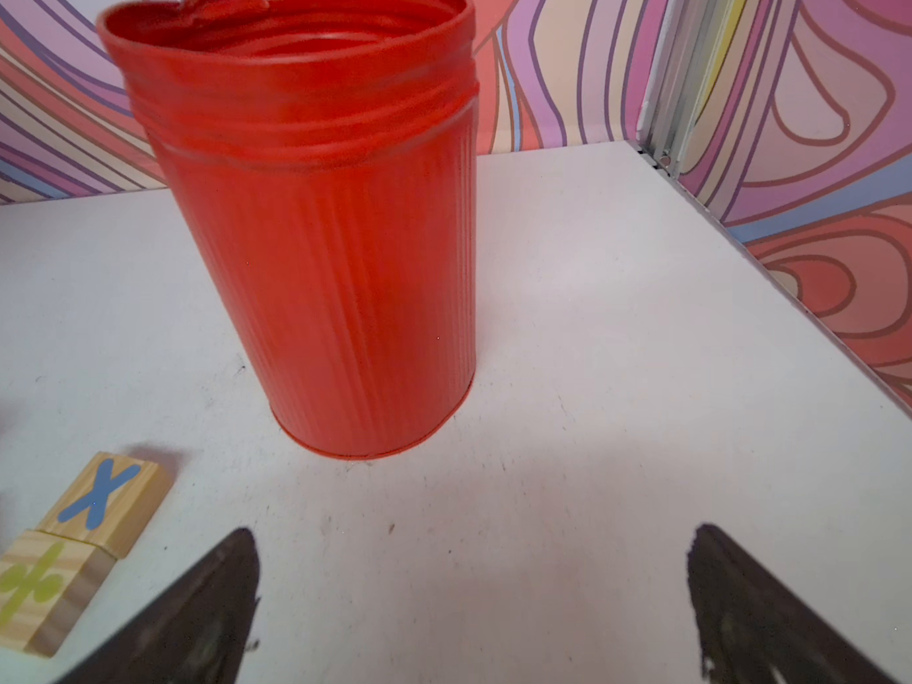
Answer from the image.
Distance of the block at pixel column 22, row 610 from the gripper fingertips? (Unit: inches) Leave out the unit. 6.6
Where do I need to move, side to side and up and down, to be pointing at the red cup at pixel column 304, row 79? (Unit: inches) left 1.6, then up 3.3
Looking down the gripper's axis, how far ahead of the tips is the red cup? (Unit: inches) Leave out the unit. 1.8
